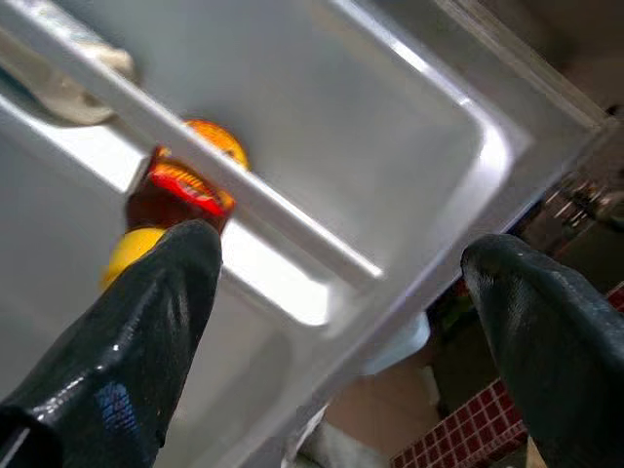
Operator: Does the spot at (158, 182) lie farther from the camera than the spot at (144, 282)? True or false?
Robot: true
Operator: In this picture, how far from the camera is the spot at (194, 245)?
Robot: 3.4 in
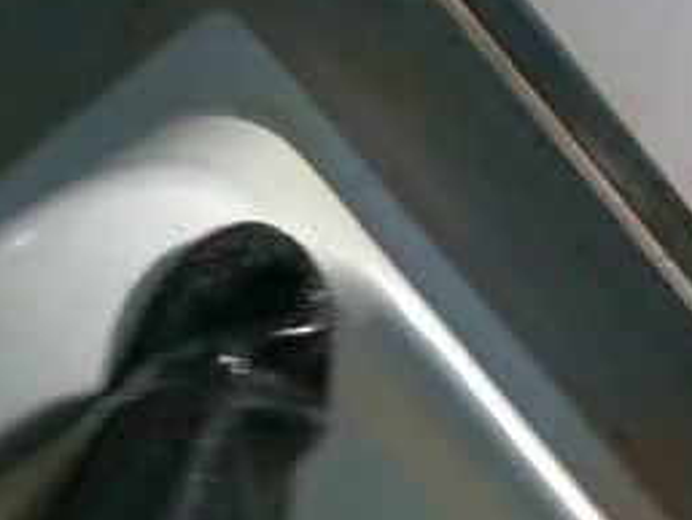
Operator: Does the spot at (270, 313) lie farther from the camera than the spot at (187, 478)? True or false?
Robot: true
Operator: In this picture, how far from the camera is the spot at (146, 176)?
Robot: 4.6 in
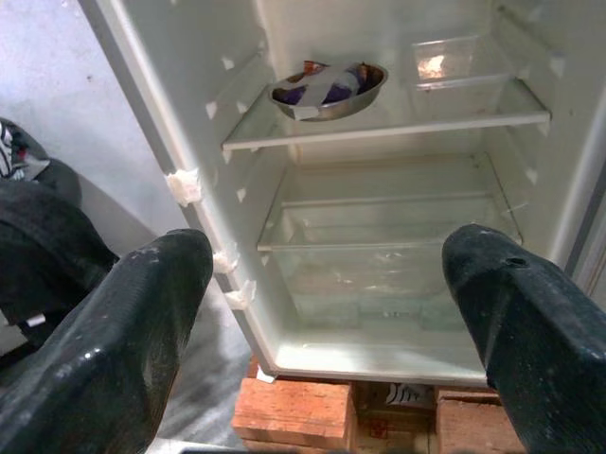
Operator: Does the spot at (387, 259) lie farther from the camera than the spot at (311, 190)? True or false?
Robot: false
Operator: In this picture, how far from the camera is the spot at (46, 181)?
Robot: 37.6 in
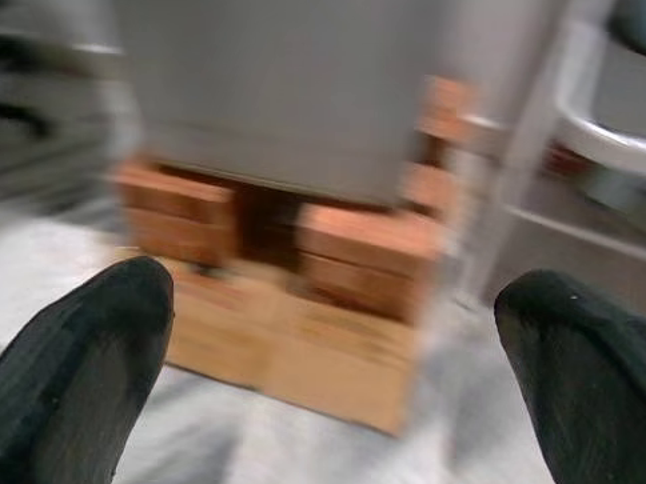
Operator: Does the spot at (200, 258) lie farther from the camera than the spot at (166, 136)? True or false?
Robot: true
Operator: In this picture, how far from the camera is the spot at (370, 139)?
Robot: 32.5 in
